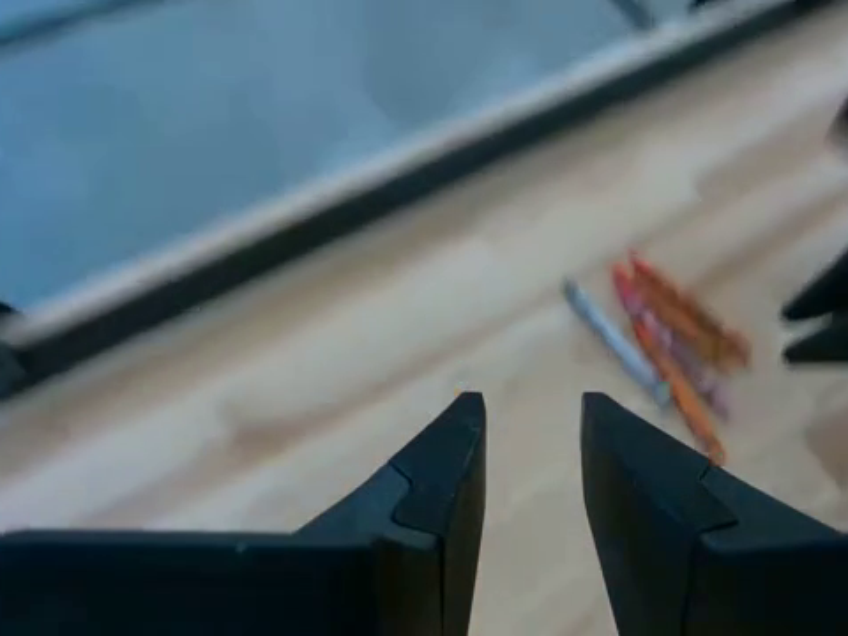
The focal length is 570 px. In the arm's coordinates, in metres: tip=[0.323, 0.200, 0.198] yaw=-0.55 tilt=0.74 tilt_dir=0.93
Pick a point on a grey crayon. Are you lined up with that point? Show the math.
Grey crayon: pixel (629, 355)
Going straight down, the gripper lands at: (473, 506)
Error right in the image ≈ 0.090 m
Error up in the image ≈ 0.085 m
Image right, in the arm's axes = (cos(yaw), sin(yaw)) = (cos(-0.55), sin(-0.55)) = (0.853, -0.523)
Image up, in the arm's axes = (-sin(yaw), cos(yaw)) = (0.523, 0.853)
Move = error right × image right + error up × image up = 0.090 × (0.853, -0.523) + 0.085 × (0.523, 0.853) = (0.121, 0.025) m
Target = tip + move = (0.323, 0.200) + (0.121, 0.025) = (0.444, 0.225) m
Distance to move = √(0.121² + 0.025²) = 0.124 m
Lined up (within 0.02 m)? 0.124 ≥ 0.02, so no
